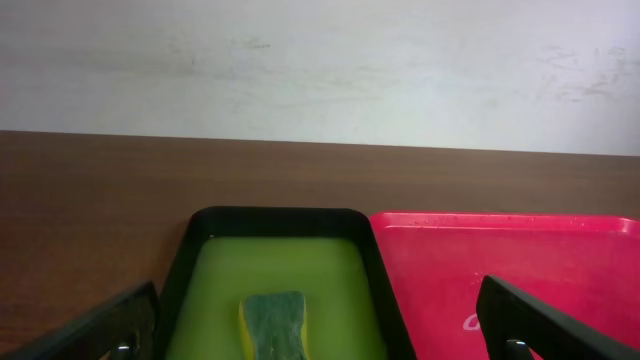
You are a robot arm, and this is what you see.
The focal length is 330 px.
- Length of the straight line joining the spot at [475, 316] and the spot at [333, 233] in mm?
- ~164 millimetres
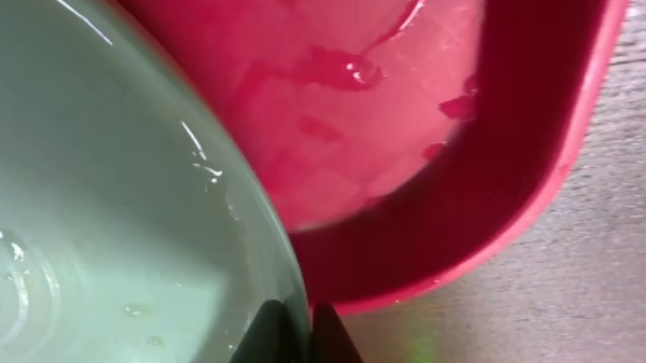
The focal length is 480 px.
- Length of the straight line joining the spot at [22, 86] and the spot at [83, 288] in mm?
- ~50 millimetres
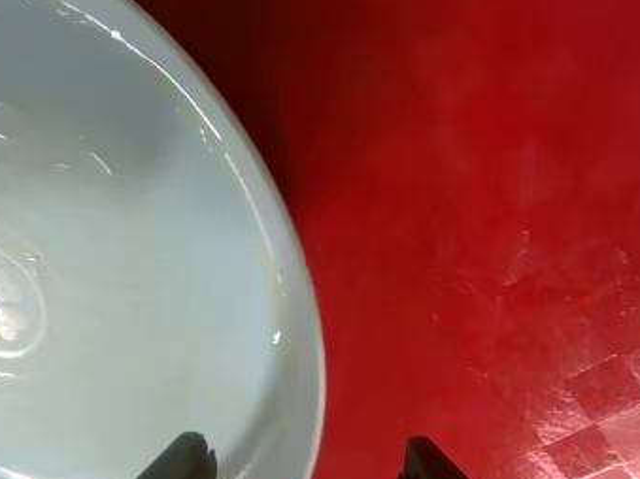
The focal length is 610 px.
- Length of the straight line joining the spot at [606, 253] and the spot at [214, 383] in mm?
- ~91 millimetres
